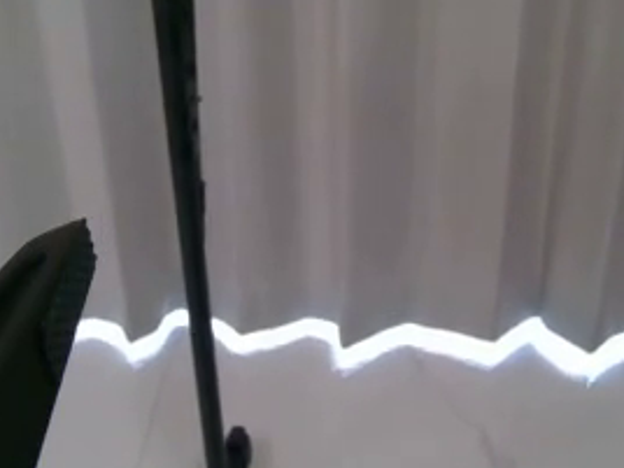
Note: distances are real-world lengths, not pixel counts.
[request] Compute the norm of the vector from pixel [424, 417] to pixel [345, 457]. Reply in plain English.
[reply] Straight line: 14.8 cm.
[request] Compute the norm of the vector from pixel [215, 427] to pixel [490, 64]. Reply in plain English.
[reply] Straight line: 62.5 cm.
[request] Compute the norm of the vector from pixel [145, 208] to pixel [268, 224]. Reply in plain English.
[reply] Straight line: 19.4 cm.
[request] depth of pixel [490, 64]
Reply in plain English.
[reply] Depth: 106.8 cm.
